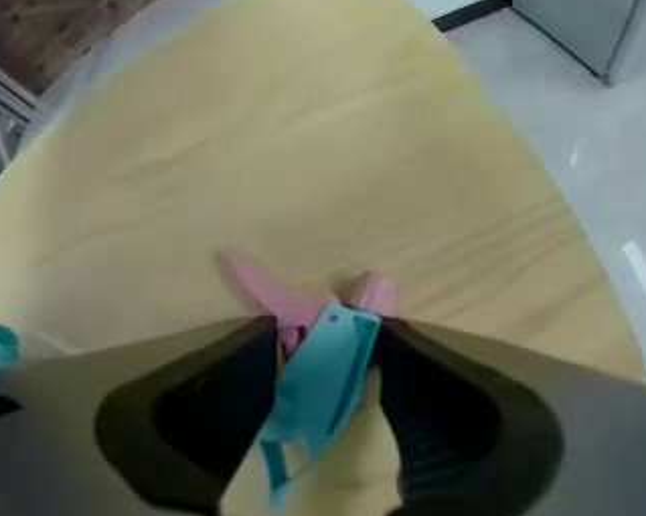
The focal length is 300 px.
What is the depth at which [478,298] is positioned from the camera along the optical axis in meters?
0.10

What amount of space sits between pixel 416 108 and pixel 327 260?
0.08 meters

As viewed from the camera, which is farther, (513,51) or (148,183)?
(513,51)

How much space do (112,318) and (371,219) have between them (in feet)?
0.53

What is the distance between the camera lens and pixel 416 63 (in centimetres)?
13.0

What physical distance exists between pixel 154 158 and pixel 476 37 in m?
1.24

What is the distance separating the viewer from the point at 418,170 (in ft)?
0.40

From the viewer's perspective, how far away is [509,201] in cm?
10.6

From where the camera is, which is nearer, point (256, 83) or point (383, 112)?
point (383, 112)

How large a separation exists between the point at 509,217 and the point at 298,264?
8.6 cm

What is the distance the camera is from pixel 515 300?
10.0 cm

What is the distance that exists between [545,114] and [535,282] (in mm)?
1020

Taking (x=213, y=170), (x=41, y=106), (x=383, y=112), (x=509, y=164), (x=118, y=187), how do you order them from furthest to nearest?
(x=41, y=106)
(x=118, y=187)
(x=213, y=170)
(x=383, y=112)
(x=509, y=164)

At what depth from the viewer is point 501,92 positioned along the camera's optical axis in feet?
2.70

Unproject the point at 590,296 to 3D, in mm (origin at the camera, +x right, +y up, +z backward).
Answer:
(93, -19, -90)

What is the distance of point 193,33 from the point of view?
215 millimetres

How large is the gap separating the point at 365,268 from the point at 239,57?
174mm

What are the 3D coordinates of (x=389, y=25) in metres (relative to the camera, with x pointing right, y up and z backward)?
(0.040, 0.133, -0.141)

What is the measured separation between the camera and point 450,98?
0.12m

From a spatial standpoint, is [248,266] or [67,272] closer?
[248,266]

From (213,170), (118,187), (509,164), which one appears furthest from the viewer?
(118,187)

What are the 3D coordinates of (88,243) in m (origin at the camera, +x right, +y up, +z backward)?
(-0.172, 0.001, -0.196)

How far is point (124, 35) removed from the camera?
0.61 meters
